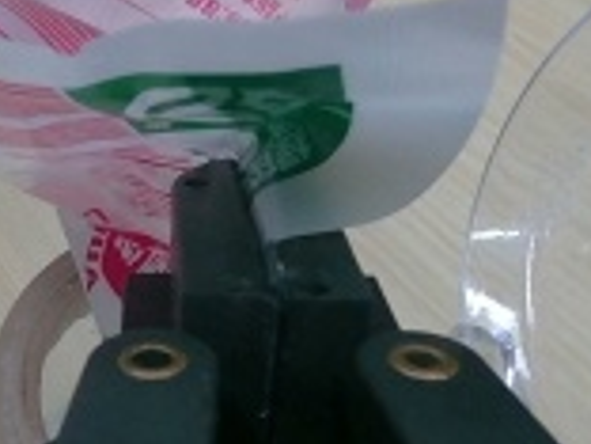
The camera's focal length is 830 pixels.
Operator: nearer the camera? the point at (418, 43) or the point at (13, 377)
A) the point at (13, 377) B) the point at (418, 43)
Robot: B
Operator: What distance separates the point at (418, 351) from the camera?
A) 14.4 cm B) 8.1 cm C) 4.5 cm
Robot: B
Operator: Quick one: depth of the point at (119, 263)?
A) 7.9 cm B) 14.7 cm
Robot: B
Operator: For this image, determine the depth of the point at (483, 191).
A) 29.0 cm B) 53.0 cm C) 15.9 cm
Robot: C
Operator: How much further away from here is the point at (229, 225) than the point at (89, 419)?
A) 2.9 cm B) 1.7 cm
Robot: A
